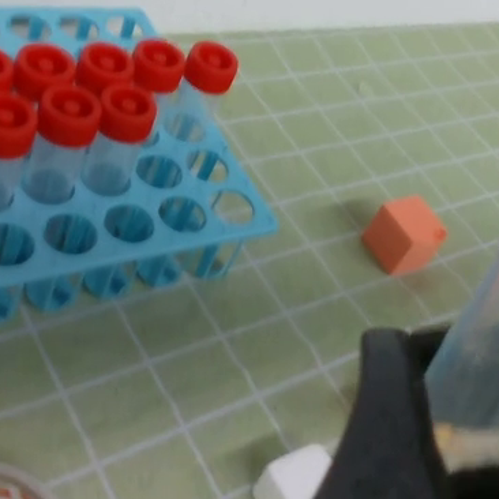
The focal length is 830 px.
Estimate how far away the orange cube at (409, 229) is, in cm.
53.1
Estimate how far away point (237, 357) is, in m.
0.44
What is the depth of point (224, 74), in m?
0.43
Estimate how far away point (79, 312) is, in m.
0.42
